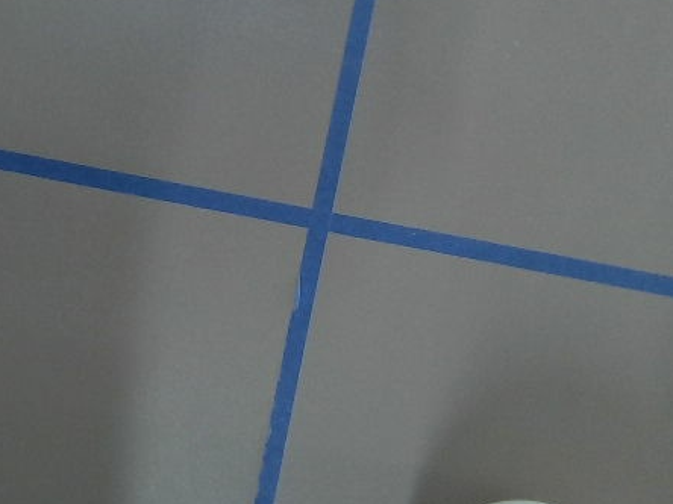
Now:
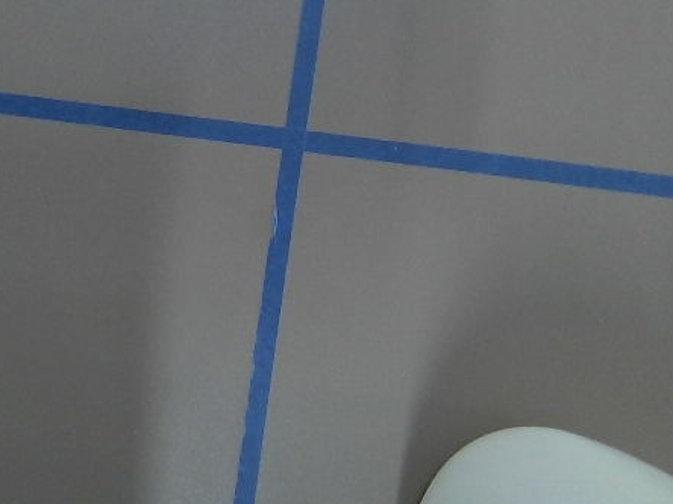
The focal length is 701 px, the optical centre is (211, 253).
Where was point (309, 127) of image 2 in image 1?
[335, 210]
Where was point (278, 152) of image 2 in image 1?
[303, 230]
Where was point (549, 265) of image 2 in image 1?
[549, 351]
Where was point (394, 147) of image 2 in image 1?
[413, 233]
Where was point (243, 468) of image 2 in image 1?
out of view
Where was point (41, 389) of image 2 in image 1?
[66, 441]
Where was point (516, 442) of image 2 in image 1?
out of view
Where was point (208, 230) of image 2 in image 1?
[234, 300]
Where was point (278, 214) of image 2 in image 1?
[301, 288]
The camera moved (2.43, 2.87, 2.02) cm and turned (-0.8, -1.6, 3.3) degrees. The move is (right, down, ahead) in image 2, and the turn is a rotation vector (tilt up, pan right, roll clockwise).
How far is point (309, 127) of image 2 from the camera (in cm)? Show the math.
Match in image 1: (335, 210)
Lens distortion: small
Without the rotation = (335, 210) rotated by (0.8, 1.6, -3.3) degrees = (352, 192)
Parallax in y = 192 - 127 = 65 px
Pixels from centre = 192 - 253 = -61 px
Depth = (focal length * move down - pixels from centre * move ahead) / parallax = (701 * 2.87 - (-61) * 2.02) / 65 = (2011.87 - (-123.22)) / 65 = 2135.09 / 65 = 32.8 cm
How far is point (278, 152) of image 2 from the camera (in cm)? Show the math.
Match in image 1: (303, 230)
Lens distortion: small
Without the rotation = (303, 230) rotated by (0.8, 1.6, -3.3) degrees = (321, 214)
Parallax in y = 214 - 152 = 62 px
Pixels from centre = 214 - 253 = -39 px
Depth = (focal length * move down - pixels from centre * move ahead) / parallax = (701 * 2.87 - (-39) * 2.02) / 62 = (2011.87 - (-78.78)) / 62 = 2090.65 / 62 = 33.7 cm
